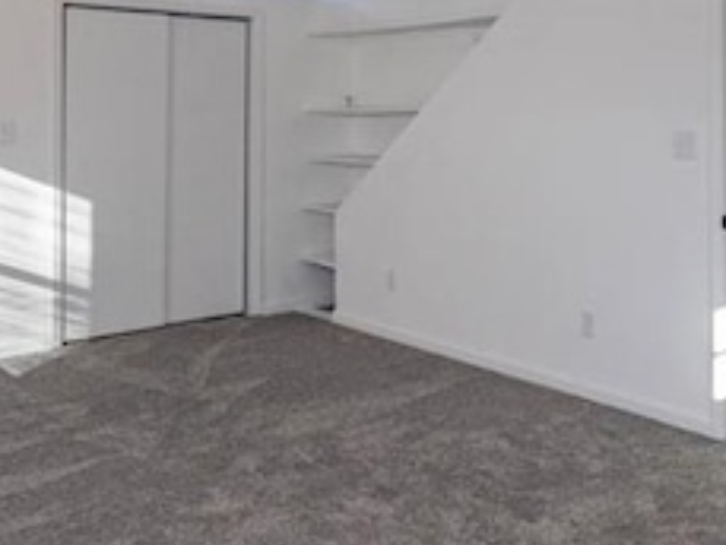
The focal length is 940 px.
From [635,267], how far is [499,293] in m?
0.90

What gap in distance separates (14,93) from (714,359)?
392 centimetres

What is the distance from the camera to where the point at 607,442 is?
398cm

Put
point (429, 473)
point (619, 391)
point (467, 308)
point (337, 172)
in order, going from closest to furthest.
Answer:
point (429, 473) < point (619, 391) < point (467, 308) < point (337, 172)

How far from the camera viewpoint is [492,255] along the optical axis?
16.4 ft

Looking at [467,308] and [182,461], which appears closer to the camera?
[182,461]

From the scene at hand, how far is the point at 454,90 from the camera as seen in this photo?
5.06 m

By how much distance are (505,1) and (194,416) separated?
2902 millimetres

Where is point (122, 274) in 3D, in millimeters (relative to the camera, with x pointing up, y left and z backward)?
(22, 1432, -5891)

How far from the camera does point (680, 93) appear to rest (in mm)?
3944

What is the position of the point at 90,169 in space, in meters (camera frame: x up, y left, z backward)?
(0.63, 1.58, -5.66)

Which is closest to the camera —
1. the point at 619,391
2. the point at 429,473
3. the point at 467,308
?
the point at 429,473

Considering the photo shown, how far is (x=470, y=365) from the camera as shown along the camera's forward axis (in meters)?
5.14

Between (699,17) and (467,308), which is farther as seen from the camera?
(467,308)

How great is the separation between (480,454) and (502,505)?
0.48m

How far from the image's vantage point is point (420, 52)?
6113 mm

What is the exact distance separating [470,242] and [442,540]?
223 cm

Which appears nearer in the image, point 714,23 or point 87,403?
point 714,23

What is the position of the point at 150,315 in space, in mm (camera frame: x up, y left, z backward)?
(-231, 1288, -6052)

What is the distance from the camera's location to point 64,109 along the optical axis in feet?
18.0

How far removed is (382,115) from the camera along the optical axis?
6.21m

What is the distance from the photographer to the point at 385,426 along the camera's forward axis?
167 inches

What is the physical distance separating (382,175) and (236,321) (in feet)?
4.59
